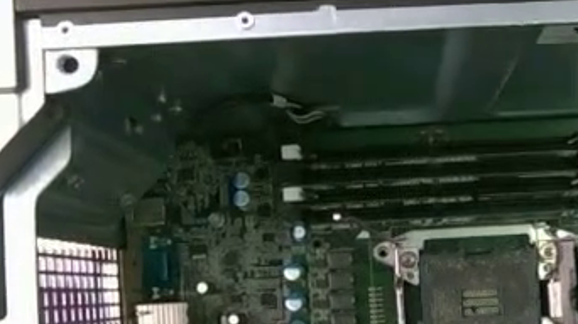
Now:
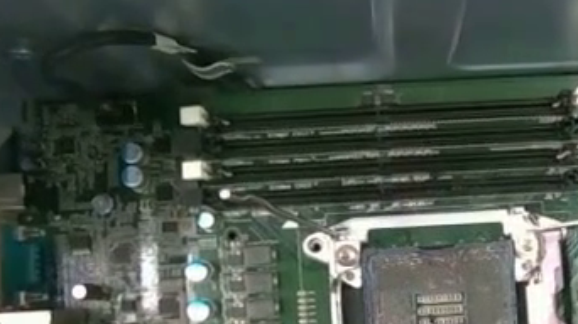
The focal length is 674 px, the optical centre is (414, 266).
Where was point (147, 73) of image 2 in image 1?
[256, 119]
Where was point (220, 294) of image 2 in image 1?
[308, 290]
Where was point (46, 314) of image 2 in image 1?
[183, 305]
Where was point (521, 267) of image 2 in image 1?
[543, 269]
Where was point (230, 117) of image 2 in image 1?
[317, 152]
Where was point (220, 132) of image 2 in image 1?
[309, 163]
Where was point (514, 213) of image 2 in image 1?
[538, 227]
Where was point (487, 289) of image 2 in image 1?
[516, 286]
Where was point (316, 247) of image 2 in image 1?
[383, 253]
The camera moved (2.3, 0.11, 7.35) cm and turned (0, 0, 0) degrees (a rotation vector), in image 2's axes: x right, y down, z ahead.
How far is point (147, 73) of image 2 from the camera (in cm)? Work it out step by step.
Match in image 1: (256, 119)
Lens distortion: small
With the camera's turn undone = (256, 119) rotated by (0, 0, 0) degrees = (256, 119)
Parallax in x = 256 - 147 = 109 px
Pixels from centre = 256 - 414 = -158 px
Depth = (focal length * move right - pixels from centre * move ahead) / parallax = (674 * 2.3 - (-158) * 7.35) / 109 = (1550.2 - (-1161.3)) / 109 = 2711.5 / 109 = 24.9 cm
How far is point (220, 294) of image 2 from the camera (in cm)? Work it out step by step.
Match in image 1: (308, 290)
Lens distortion: small
With the camera's turn undone = (308, 290) rotated by (0, 0, 0) degrees = (308, 290)
Parallax in x = 308 - 220 = 88 px
Pixels from centre = 308 - 414 = -106 px
Depth = (focal length * move right - pixels from centre * move ahead) / parallax = (674 * 2.3 - (-106) * 7.35) / 88 = (1550.2 - (-779.1)) / 88 = 2329.3 / 88 = 26.5 cm
